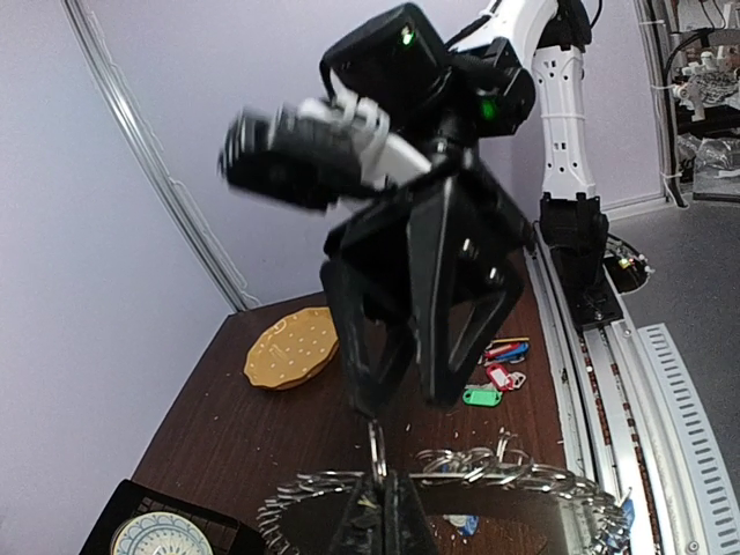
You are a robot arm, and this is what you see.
### What's the fingertip-to-target distance if the target is the pale blue plate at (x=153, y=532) in m? Number only.
0.436

